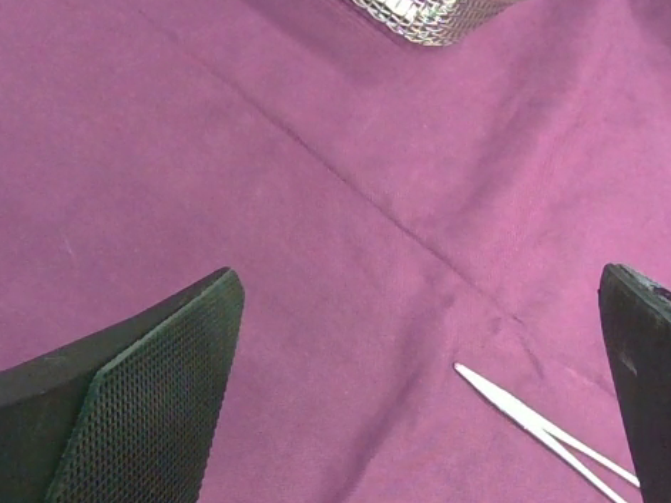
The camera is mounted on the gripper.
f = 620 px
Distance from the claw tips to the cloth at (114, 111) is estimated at 15.4 cm.
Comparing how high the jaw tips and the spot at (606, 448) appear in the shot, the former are higher.
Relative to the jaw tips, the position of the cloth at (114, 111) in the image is higher.
